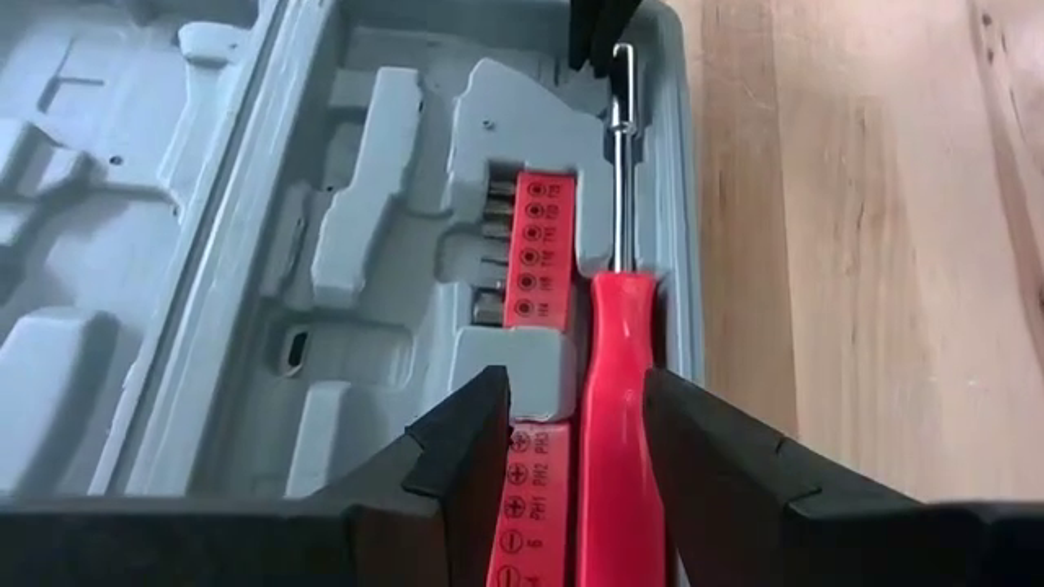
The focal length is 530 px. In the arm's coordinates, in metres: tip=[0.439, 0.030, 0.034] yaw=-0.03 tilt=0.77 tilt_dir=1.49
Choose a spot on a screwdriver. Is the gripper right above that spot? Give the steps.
Screwdriver: at (615, 392)
Where the gripper would land: (566, 407)
Error right in the image ≈ 0.012 m
Error up in the image ≈ 0.002 m
Image right, in the arm's axes = (cos(yaw), sin(yaw)) = (cos(-0.03), sin(-0.03)) = (1.000, -0.030)
Image up, in the arm's axes = (-sin(yaw), cos(yaw)) = (0.030, 1.000)
Move = error right × image right + error up × image up = 0.012 × (1.000, -0.030) + 0.002 × (0.030, 1.000) = (0.012, 0.002) m
Target = tip + move = (0.439, 0.030) + (0.012, 0.002) = (0.451, 0.032) m
Length of the move = √(0.012² + 0.002²) = 0.012 m
Lined up (within 0.02 m)? 0.012 < 0.02, so yes
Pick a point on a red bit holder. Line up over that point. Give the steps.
Red bit holder: at (542, 245)
Where the gripper would land: (566, 407)
Error right in the image ≈ -0.005 m
Error up in the image ≈ 0.044 m
Image right, in the arm's axes = (cos(yaw), sin(yaw)) = (cos(-0.03), sin(-0.03)) = (1.000, -0.030)
Image up, in the arm's axes = (-sin(yaw), cos(yaw)) = (0.030, 1.000)
Move = error right × image right + error up × image up = -0.005 × (1.000, -0.030) + 0.044 × (0.030, 1.000) = (-0.004, 0.044) m
Target = tip + move = (0.439, 0.030) + (-0.004, 0.044) = (0.435, 0.074) m
Length of the move = √((-0.004)² + 0.044²) = 0.044 m
Lined up to begin with (within 0.02 m)? 0.044 ≥ 0.02, so no
